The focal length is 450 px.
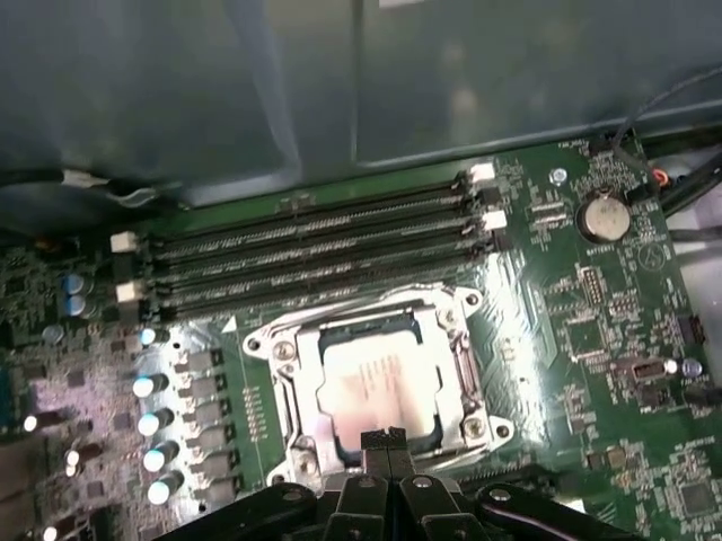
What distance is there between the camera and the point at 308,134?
0.507ft

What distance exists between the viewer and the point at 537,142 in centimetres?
20.3

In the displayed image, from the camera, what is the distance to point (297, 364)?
0.184 meters

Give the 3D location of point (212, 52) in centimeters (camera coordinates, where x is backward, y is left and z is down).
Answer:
(-10.5, 3.4, -5.3)

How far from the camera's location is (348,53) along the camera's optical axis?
4.50 inches

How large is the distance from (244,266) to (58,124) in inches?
3.35

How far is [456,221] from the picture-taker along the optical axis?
194mm

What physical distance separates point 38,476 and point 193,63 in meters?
0.172

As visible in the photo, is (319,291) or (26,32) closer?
(26,32)

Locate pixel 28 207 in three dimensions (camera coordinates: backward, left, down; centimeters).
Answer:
(-15.9, 11.8, -2.4)

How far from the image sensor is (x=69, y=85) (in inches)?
4.20

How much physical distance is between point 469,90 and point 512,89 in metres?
0.017

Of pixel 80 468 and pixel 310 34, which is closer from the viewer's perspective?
pixel 310 34

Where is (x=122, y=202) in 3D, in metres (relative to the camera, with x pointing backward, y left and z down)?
(-0.174, 0.093, -0.029)

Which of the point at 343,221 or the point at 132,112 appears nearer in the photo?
the point at 132,112

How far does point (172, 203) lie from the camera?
0.624 feet

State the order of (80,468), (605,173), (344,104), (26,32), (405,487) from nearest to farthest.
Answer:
(26,32) → (405,487) → (344,104) → (80,468) → (605,173)

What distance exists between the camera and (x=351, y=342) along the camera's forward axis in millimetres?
182

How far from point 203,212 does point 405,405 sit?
0.387 feet

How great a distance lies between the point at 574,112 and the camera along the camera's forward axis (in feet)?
0.592

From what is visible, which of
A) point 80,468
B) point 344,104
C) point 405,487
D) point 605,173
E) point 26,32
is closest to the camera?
point 26,32

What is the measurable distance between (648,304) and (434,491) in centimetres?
14.7
